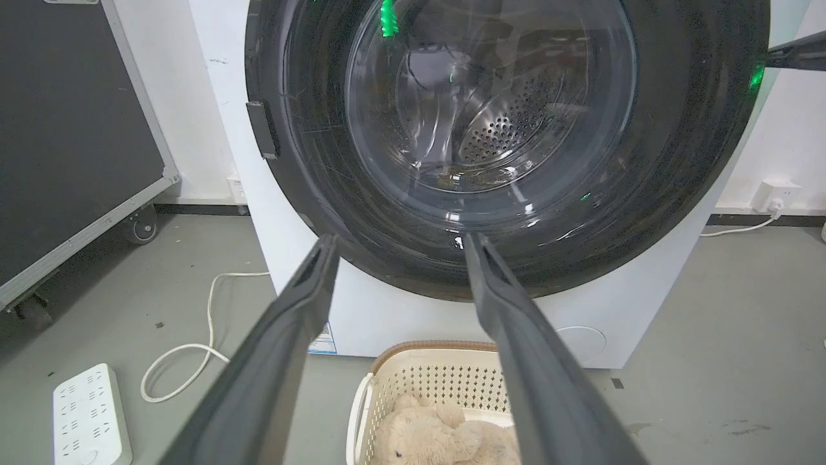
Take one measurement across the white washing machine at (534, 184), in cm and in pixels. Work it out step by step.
Actual size ≈ 59.4 cm
Opposite edges: (242, 184), (724, 184)
Size in the image = 724 − 242 = 482 px
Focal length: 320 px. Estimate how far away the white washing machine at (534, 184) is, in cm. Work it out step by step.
Depth = focal length × actual size / size in the image = 320 × 59.4 / 482 = 39.4 cm
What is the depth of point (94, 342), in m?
0.69
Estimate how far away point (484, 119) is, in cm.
39.0
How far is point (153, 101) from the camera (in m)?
0.93
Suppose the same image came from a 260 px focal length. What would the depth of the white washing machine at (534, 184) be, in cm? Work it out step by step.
Depth = focal length × actual size / size in the image = 260 × 59.4 / 482 = 32.0 cm
